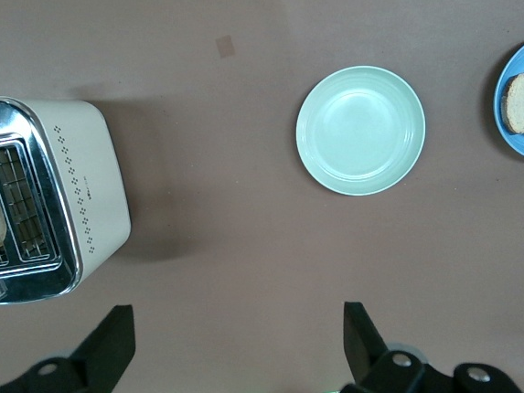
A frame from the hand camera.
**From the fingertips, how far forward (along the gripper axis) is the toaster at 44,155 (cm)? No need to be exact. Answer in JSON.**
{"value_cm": 24}

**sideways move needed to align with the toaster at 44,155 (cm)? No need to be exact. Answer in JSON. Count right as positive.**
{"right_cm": -24}

